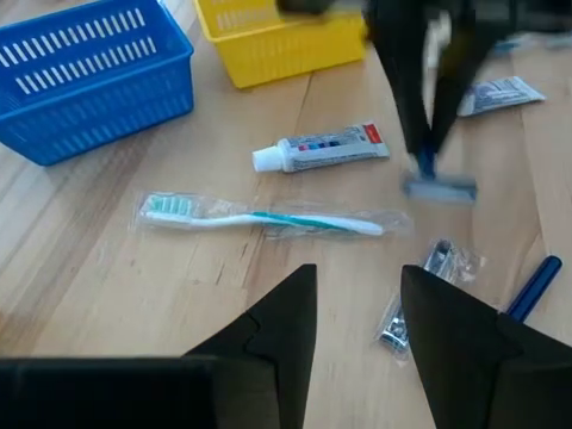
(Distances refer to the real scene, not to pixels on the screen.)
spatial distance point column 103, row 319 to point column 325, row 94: 24.1 cm
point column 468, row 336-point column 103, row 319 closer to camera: point column 468, row 336
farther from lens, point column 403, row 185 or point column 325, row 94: point column 325, row 94
